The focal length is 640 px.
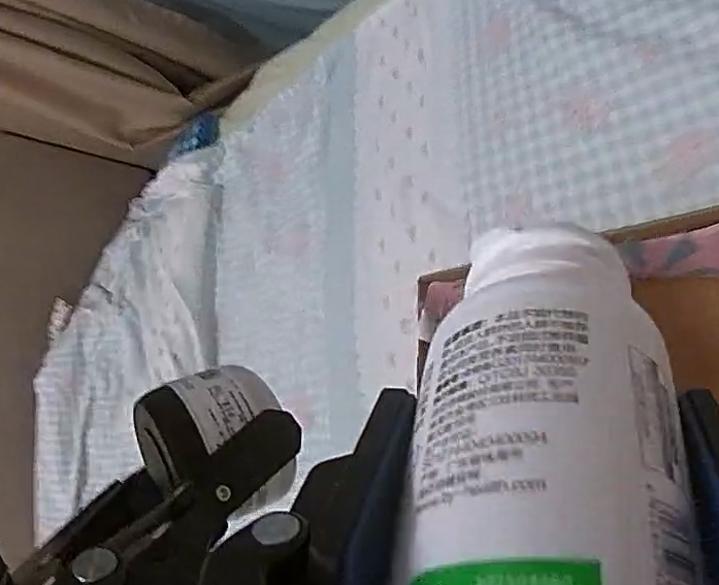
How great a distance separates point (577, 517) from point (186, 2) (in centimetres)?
122.7

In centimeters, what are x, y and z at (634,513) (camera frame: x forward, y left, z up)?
(7.9, -3.6, -3.1)

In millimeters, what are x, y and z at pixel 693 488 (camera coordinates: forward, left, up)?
(88, -51, -33)

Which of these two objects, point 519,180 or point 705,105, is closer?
point 705,105

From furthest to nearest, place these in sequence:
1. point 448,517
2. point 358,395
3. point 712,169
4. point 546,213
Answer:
point 358,395 > point 546,213 > point 712,169 > point 448,517

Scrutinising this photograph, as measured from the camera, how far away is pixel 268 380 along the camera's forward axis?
2.626ft

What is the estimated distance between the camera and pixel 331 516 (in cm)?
8.8

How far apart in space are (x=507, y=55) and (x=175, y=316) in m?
0.64

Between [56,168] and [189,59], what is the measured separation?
1.203 feet

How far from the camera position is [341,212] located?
2.394 feet

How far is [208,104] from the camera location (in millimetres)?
1095

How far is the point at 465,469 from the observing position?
90mm

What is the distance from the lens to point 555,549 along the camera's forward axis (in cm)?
7.5

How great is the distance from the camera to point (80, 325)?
118.5 centimetres

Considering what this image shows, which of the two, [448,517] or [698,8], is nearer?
[448,517]

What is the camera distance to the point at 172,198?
40.90 inches

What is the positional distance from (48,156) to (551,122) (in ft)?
3.49

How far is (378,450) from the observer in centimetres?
10.2

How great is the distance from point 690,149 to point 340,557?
43.6 centimetres

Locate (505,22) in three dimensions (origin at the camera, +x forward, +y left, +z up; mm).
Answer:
(578, -135, 266)

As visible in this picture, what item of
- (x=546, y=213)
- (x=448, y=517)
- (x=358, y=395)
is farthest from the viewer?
(x=358, y=395)

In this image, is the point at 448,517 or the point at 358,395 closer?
the point at 448,517

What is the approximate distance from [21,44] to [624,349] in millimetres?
1219
